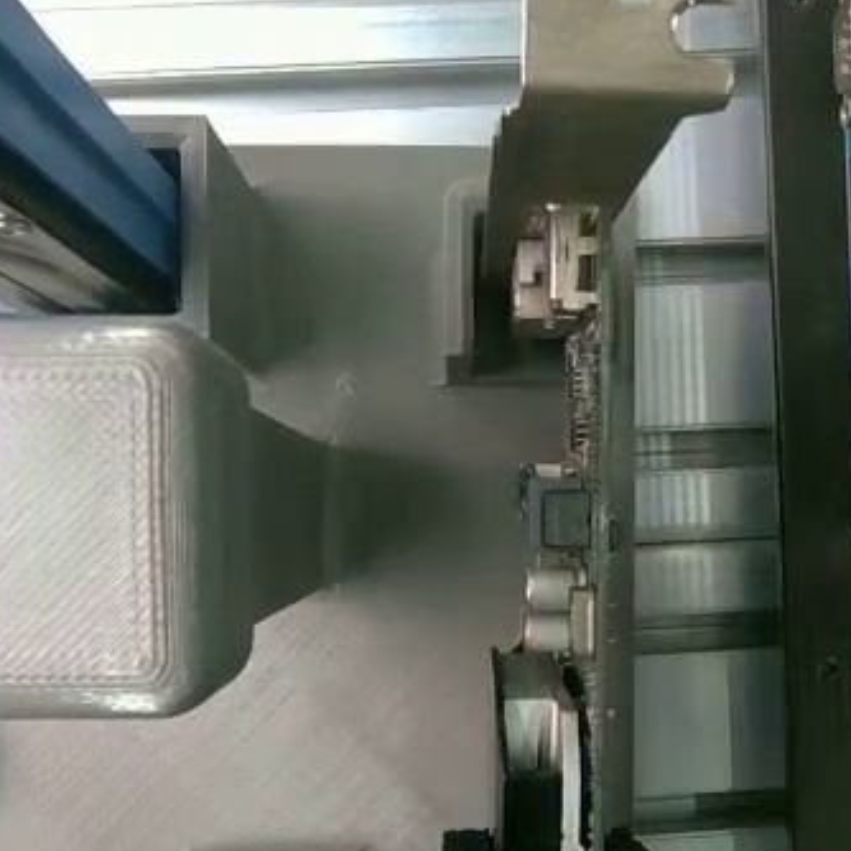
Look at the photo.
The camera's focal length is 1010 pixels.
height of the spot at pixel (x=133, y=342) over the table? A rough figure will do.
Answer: Its height is 14 centimetres.
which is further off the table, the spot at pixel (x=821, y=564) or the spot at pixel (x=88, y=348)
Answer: The spot at pixel (x=88, y=348) is higher.
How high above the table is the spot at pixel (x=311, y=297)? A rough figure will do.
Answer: Its height is 0 centimetres.
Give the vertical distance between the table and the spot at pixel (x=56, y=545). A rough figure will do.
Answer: Its height is 14 centimetres.
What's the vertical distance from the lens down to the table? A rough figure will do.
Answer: The camera is at 21 centimetres.
